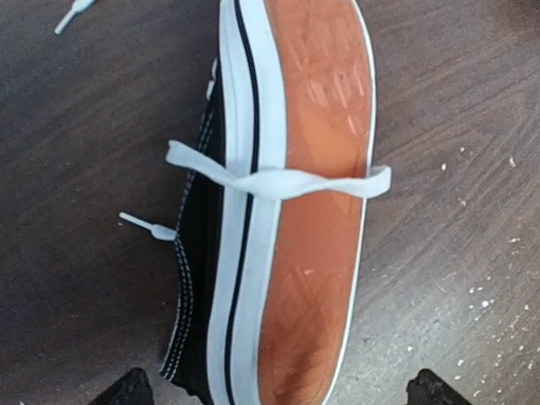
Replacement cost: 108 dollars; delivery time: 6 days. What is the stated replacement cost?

The stated replacement cost is 108 dollars.

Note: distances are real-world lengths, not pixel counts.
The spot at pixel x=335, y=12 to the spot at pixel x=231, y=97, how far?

Roughly 0.073 meters.

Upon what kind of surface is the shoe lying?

A dark wood-grained surface

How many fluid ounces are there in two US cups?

16 US fluid ounces

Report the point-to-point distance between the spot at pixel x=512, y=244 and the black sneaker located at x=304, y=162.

My estimate is 0.173 meters.

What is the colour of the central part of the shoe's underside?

The central part of the shoe's underside is orange.

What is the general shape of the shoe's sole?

Elongated with rounded contours

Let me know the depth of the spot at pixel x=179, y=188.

About 0.167 meters.

